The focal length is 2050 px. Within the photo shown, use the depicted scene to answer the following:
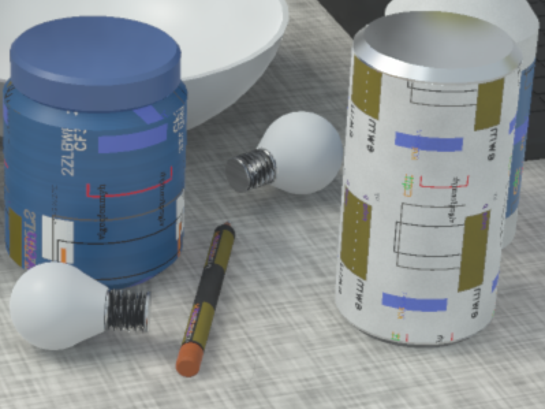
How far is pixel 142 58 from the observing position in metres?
0.83

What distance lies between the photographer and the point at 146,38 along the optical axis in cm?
84.6

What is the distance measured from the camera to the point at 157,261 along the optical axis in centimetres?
85.4

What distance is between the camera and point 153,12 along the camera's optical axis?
3.490 feet

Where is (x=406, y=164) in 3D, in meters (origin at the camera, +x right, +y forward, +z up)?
(0.051, 0.784, 0.015)

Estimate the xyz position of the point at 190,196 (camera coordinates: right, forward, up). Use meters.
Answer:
(-0.037, 0.933, 0.004)

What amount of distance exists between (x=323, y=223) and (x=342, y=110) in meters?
0.12

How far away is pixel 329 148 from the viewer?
0.92m

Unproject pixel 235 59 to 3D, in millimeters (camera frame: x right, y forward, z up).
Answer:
(-18, 1020, 72)

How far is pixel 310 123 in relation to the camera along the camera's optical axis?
92.2 centimetres

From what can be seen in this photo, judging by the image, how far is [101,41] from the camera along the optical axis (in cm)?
84.1

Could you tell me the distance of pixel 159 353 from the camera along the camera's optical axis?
81.1 cm

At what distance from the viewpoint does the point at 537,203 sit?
0.94m
